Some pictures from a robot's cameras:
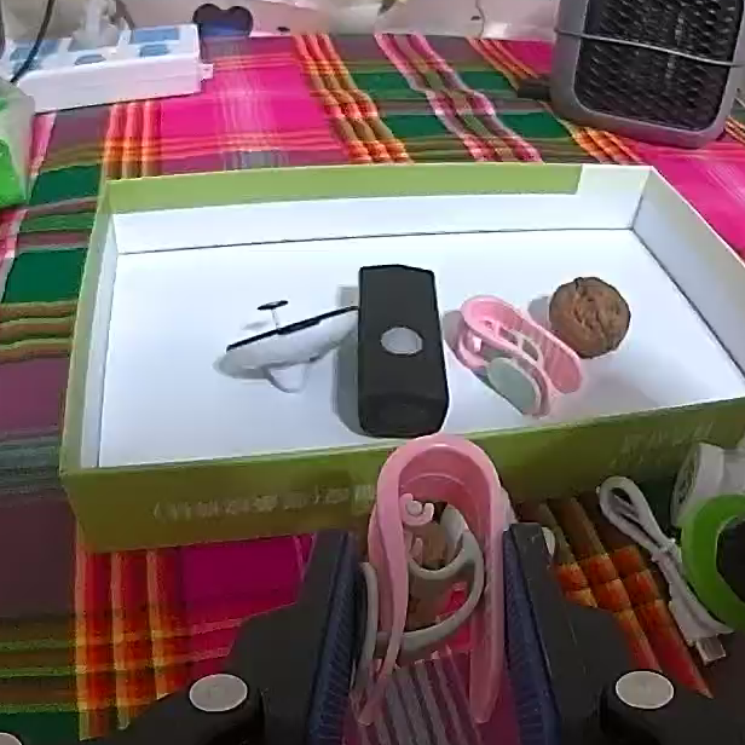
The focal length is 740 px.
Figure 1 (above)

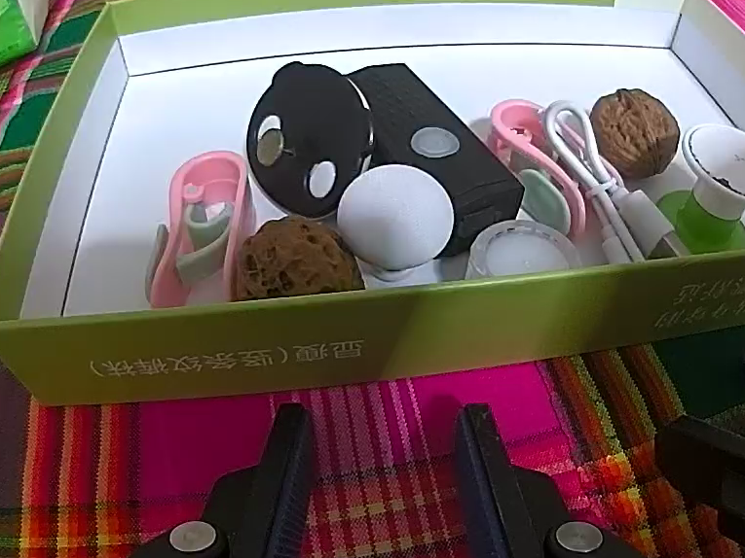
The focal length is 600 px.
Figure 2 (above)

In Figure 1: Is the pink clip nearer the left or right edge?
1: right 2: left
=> 1
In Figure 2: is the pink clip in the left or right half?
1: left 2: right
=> 1
